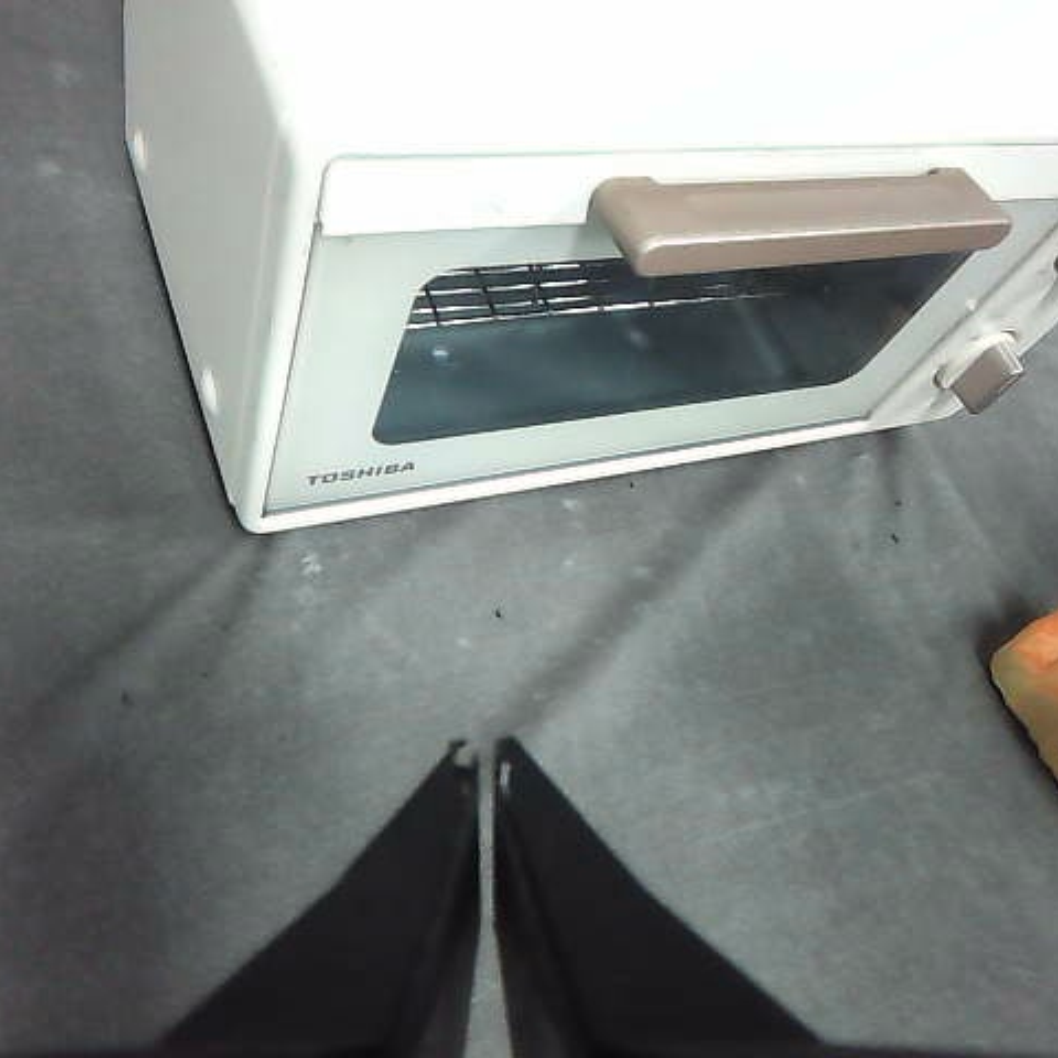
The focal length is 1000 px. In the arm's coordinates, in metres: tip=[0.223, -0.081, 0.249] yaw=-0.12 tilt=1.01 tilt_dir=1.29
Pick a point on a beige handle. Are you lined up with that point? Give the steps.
Beige handle: at (801, 221)
Going straight down, the gripper lands at: (312, 1039)
Offset right in the image ≈ 0.095 m
Offset up in the image ≈ 0.175 m
Image right, in the arm's axes = (cos(yaw), sin(yaw)) = (cos(-0.12), sin(-0.12)) = (0.993, -0.120)
Image up, in the arm's axes = (-sin(yaw), cos(yaw)) = (0.120, 0.993)
Move = offset right × image right + offset up × image up = 0.095 × (0.993, -0.120) + 0.175 × (0.120, 0.993) = (0.115, 0.162) m
New position = tip + move = (0.223, -0.081) + (0.115, 0.162) = (0.338, 0.081) m
Length of the move = √(0.115² + 0.162²) = 0.199 m
Lined up (within 0.02 m)? 0.199 ≥ 0.02, so no
